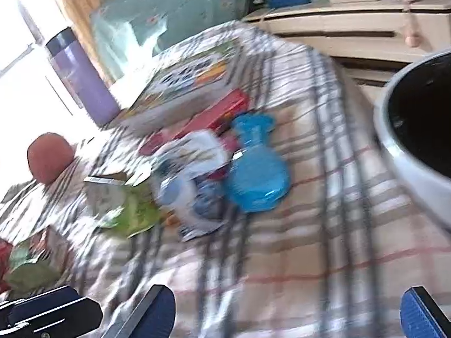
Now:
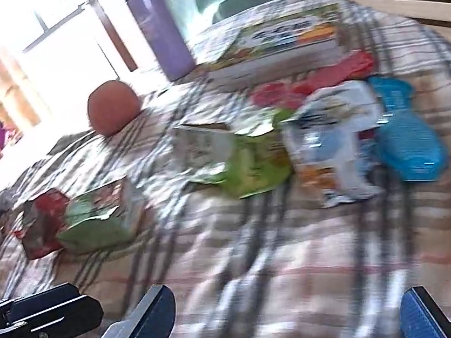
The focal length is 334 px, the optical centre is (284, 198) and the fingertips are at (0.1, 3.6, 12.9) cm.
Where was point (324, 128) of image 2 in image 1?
[173, 175]
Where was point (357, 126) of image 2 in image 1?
[196, 171]
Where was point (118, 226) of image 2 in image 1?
[47, 267]
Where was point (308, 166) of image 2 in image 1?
[162, 209]
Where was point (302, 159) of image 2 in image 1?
[160, 203]
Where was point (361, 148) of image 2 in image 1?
[200, 190]
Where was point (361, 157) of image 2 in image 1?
[198, 198]
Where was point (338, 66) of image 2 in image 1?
[211, 110]
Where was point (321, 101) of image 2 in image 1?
[172, 152]
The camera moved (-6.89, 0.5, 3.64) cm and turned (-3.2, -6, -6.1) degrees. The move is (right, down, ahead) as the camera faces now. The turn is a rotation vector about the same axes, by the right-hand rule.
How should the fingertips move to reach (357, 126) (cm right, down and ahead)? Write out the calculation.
Same point in image 1: (196, 171)
Lens distortion: small
With the camera's turn undone = (196, 171) rotated by (3.2, 6, 6.1) degrees = (236, 146)
Shift in x = 236 - 357 = -121 px
Pixels from centre = 236 - 284 = -48 px
Depth = (focal length * move right - pixels from centre * move ahead) / shift = (334 * (-6.89) - (-48) * 3.64) / (-121) = (-2301.26 - (-174.72)) / (-121) = -2126.54 / (-121) = 17.6 cm
Right of the camera = (x - centre x) * depth / focal length = (357 - 284) * 17.6 / 334 = 3.8 cm
Down from the camera = (y - centre y) * depth / focal length = (126 - 198) * 17.6 / 334 = -3.8 cm
Offset = (right, down, depth) - fingertips = (3.8, -3.8, 17.6) - (0.1, 3.6, 12.9) = (3.7, -7.4, 4.7) cm
Would closing now pinch that exact spot? no
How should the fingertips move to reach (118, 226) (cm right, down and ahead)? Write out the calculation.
Same point in image 1: (47, 267)
Lens distortion: too large to triangulate
Estimated depth ≈ 22.9 cm
Right of the camera ≈ -12.5 cm
Down from the camera ≈ 2.1 cm
Offset = (right, down, depth) - fingertips = (-12.5, 2.1, 22.9) - (0.1, 3.6, 12.9) = (-12.6, -1.5, 10.0) cm
Would closing now pinch that exact spot? no
